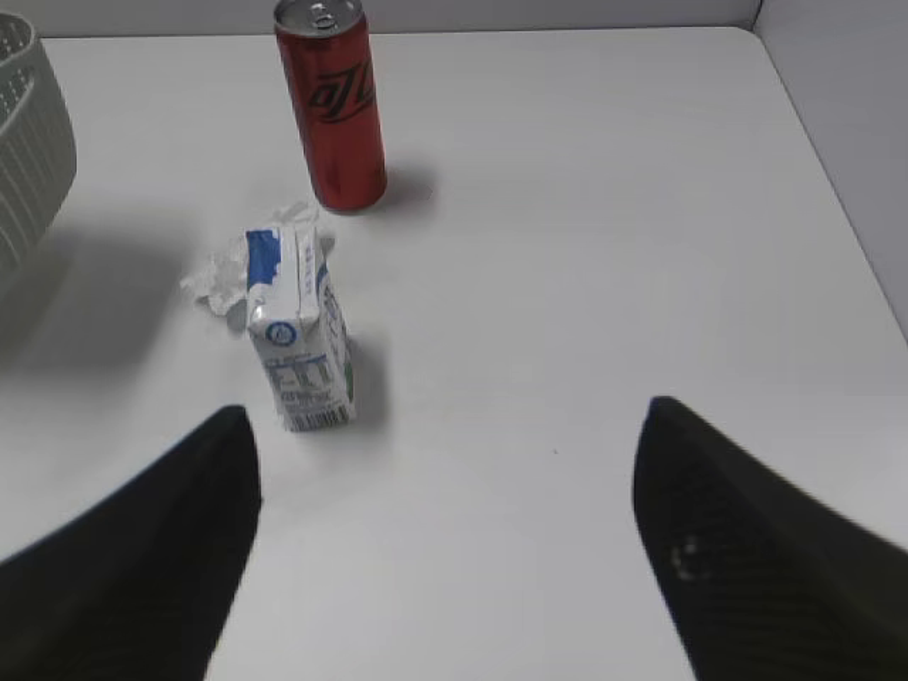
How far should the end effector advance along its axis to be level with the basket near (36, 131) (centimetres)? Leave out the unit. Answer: 28.2
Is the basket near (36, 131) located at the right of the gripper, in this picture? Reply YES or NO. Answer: NO
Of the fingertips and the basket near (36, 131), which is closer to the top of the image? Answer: the basket near (36, 131)
